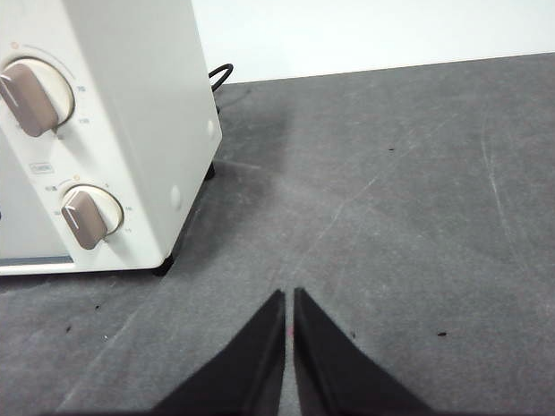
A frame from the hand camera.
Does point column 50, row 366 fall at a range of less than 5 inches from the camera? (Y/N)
N

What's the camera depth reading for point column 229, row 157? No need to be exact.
18 inches

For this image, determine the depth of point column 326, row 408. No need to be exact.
3 inches

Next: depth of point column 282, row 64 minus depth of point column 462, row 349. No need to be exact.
17 inches

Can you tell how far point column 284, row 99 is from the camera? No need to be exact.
24 inches

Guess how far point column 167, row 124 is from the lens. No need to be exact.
12 inches

